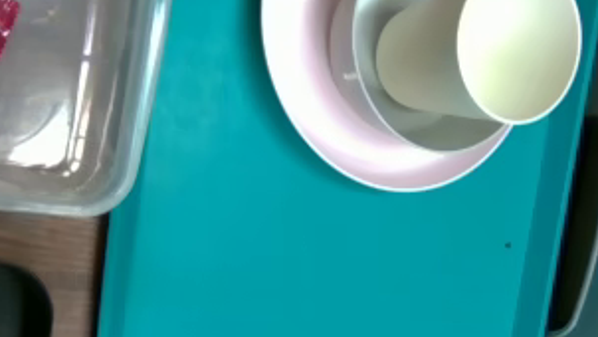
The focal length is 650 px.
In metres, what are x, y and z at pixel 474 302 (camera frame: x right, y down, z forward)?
(0.117, 0.090, 0.434)

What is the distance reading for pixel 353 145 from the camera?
14.89 inches

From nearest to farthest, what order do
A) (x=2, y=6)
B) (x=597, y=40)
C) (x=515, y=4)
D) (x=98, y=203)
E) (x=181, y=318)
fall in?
1. (x=98, y=203)
2. (x=2, y=6)
3. (x=515, y=4)
4. (x=181, y=318)
5. (x=597, y=40)

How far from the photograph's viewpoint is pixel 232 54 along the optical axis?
35.4cm

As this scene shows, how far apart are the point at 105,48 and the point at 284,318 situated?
179 mm

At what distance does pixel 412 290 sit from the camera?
0.412m

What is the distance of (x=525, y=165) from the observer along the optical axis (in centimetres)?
44.8

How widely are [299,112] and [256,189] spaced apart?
0.161 ft

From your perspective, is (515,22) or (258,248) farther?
(258,248)

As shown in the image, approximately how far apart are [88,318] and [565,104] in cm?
33.9

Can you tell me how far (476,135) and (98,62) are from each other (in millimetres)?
206

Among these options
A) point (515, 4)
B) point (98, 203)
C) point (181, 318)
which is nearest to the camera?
point (98, 203)

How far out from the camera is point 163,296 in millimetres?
341

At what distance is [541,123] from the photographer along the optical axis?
1.482ft

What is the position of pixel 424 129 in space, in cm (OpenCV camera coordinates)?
(6.9, -2.0, 36.7)

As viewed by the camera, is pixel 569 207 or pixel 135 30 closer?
pixel 135 30

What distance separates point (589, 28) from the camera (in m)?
0.450

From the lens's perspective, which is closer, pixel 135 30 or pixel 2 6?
pixel 135 30

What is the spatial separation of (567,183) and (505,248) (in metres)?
0.060

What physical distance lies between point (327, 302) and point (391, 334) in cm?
5.2

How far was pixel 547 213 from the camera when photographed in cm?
45.1

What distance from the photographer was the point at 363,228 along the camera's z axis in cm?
39.4

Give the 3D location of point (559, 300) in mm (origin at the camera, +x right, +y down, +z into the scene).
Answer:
(178, 91, 446)
